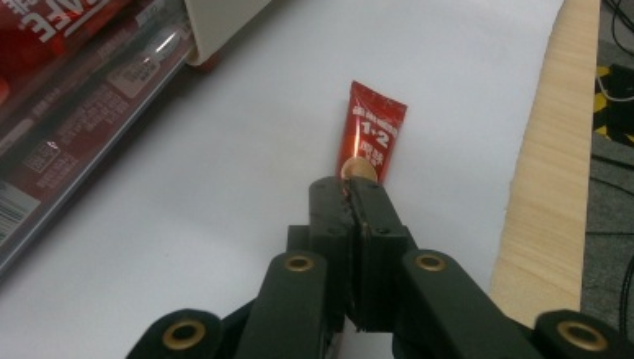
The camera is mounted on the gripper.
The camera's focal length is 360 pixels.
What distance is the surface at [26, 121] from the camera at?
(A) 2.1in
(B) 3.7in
B
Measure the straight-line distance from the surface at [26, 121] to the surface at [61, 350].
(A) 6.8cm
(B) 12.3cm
A
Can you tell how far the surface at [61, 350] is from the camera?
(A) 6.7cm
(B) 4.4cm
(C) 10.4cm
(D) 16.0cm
C
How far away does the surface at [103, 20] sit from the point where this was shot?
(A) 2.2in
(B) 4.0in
B
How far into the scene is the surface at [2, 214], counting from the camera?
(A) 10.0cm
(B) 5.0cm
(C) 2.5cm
A
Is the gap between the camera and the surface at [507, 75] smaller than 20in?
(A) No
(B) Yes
B
